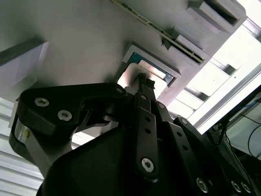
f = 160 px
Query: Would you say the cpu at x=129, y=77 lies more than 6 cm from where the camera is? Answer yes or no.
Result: Yes.
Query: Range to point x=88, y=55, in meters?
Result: 0.159 m.
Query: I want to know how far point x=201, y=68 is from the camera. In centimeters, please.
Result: 16.2 cm.
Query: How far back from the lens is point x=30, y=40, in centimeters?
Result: 14.5 cm.
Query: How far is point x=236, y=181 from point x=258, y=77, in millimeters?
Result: 143 mm.
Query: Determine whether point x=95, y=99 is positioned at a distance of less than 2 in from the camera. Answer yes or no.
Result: No.
